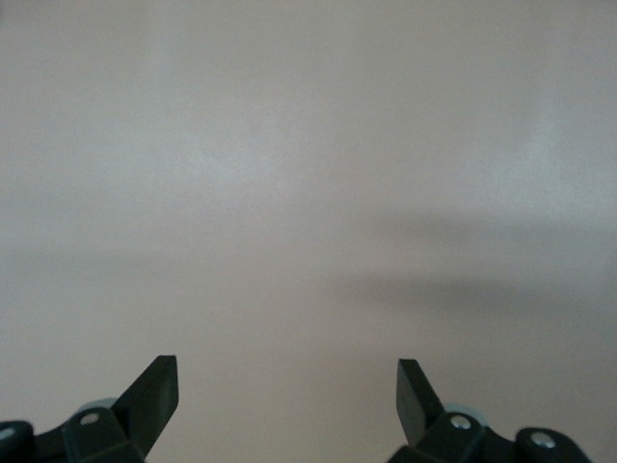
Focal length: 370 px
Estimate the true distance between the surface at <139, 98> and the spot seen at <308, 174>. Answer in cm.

Approximately 25.0 cm

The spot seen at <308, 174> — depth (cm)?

Approximately 49.7 cm

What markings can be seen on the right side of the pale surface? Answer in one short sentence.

It has blurry, darker horizontal streaks.

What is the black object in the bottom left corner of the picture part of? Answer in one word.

Gripper

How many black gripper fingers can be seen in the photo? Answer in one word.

Two

